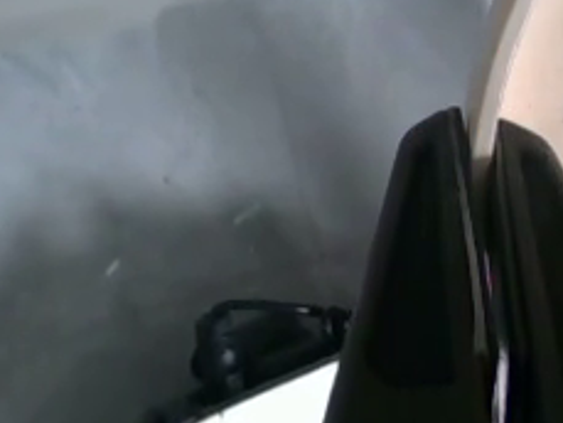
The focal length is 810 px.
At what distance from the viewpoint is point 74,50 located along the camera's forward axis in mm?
686

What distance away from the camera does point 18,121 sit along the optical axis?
676 mm

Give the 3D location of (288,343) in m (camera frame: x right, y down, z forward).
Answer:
(0.007, 0.088, 0.547)

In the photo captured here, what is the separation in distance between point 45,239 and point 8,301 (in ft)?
0.182

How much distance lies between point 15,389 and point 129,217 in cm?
16.3

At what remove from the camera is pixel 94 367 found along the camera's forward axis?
710 millimetres

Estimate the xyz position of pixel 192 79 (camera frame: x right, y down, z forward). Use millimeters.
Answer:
(-75, -116, 720)

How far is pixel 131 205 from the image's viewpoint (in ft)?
2.340

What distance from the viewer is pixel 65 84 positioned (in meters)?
0.687

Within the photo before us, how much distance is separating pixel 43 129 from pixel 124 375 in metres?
0.217

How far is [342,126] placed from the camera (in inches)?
30.23

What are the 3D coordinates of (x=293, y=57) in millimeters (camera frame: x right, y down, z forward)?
(13, -143, 747)

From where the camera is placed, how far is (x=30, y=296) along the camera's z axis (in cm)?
68.9

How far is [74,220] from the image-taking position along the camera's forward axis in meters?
0.698

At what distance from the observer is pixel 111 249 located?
0.710 metres
